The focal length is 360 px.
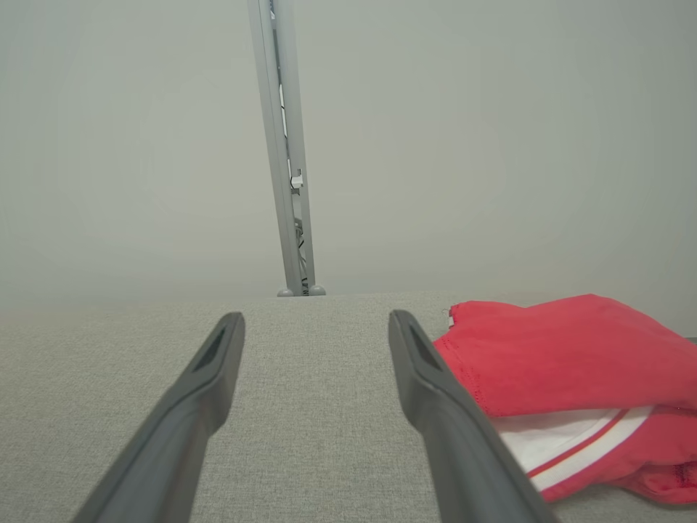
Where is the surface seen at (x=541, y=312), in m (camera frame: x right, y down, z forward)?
(0.166, 0.045, 0.323)

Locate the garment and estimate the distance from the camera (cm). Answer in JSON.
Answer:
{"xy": [580, 370], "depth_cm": 25.9}

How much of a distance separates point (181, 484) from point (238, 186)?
74.0 centimetres

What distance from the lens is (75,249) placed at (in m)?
0.776

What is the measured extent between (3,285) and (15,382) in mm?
691

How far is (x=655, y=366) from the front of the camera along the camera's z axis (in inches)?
10.11

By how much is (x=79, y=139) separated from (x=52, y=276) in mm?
348

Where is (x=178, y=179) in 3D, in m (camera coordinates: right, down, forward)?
(-0.357, -0.174, 0.734)

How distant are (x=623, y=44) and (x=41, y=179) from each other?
116.4cm

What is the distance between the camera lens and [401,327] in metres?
0.098

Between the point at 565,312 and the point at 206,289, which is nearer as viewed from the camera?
the point at 565,312

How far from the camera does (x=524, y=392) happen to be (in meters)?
0.251

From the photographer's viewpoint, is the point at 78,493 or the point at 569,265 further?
the point at 569,265

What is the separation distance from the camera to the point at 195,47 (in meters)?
0.657

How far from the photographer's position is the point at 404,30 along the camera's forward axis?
66.5 centimetres

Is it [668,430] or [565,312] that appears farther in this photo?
[565,312]

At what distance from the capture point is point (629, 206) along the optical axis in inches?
30.61

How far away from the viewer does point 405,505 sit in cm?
23.0
